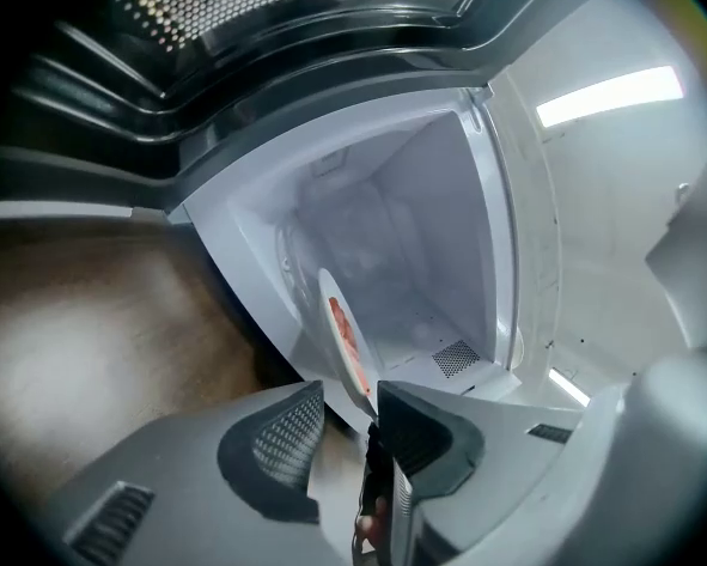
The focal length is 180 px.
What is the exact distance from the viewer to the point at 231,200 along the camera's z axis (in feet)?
0.316

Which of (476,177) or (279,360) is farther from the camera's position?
(279,360)

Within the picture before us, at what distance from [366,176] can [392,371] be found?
0.334 metres

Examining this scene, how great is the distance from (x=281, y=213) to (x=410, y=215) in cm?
19.8

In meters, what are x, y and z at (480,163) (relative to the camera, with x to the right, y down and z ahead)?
(0.097, -0.092, 0.107)

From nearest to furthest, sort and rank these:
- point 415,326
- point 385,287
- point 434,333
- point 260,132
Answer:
point 260,132 → point 434,333 → point 415,326 → point 385,287

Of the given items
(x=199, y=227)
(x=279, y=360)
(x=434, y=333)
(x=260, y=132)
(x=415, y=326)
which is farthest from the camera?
(x=415, y=326)

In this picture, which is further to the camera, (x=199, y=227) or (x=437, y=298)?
(x=437, y=298)

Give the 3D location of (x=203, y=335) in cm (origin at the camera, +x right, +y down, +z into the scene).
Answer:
(-9.7, 3.4, 9.5)

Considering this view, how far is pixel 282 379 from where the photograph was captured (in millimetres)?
147

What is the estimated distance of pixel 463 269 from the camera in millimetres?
192

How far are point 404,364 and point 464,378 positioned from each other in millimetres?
88

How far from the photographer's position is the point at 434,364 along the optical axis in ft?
0.759

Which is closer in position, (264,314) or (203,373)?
(203,373)

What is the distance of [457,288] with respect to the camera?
22.4 centimetres

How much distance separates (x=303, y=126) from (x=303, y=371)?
0.178 meters

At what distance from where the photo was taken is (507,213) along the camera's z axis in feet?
0.402

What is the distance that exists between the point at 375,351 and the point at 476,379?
165 millimetres

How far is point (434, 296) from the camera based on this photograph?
31.5 centimetres

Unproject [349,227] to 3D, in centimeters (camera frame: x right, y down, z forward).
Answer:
(-0.7, -11.4, 36.4)

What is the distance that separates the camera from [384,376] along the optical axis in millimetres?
249

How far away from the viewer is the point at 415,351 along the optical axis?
265mm

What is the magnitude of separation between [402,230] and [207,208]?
1.029 feet
